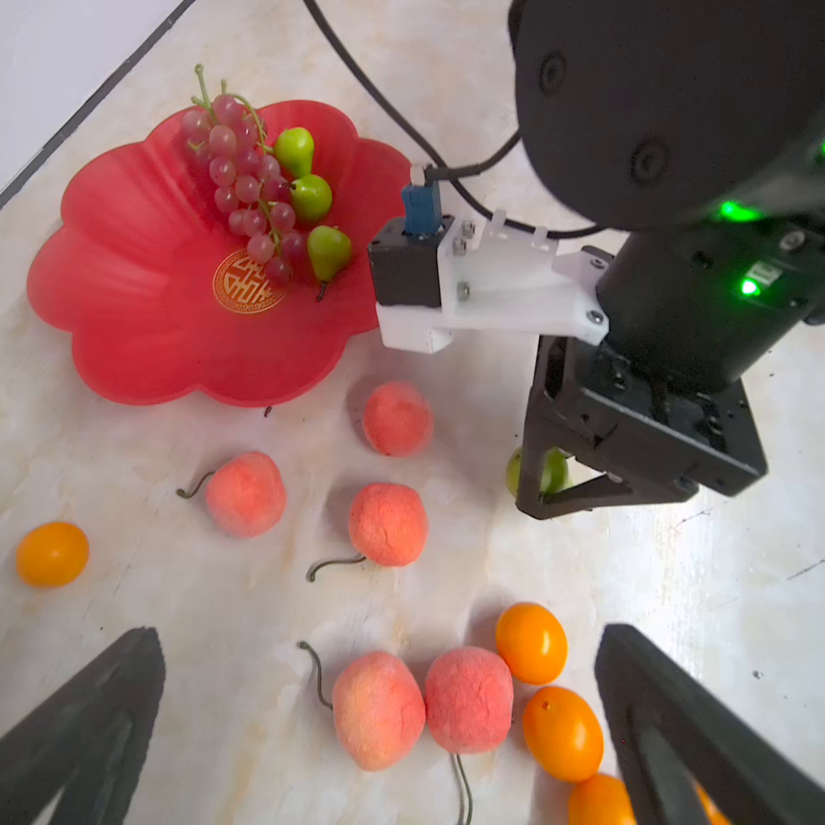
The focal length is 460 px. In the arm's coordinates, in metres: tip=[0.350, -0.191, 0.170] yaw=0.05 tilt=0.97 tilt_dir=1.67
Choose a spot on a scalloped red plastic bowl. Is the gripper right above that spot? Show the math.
Scalloped red plastic bowl: at (136, 299)
Where the gripper would land: (392, 660)
Offset right in the image ≈ -0.175 m
Offset up in the image ≈ 0.212 m
Image right, in the arm's axes = (cos(yaw), sin(yaw)) = (cos(0.05), sin(0.05)) = (0.999, 0.050)
Image up, in the arm's axes = (-sin(yaw), cos(yaw)) = (-0.050, 0.999)
Move = offset right × image right + offset up × image up = -0.175 × (0.999, 0.050) + 0.212 × (-0.050, 0.999) = (-0.185, 0.203) m
New position = tip + move = (0.350, -0.191) + (-0.185, 0.203) = (0.165, 0.012) m
Length of the move = √((-0.185)² + 0.203²) = 0.275 m
Lined up (within 0.02 m)? 0.275 ≥ 0.02, so no
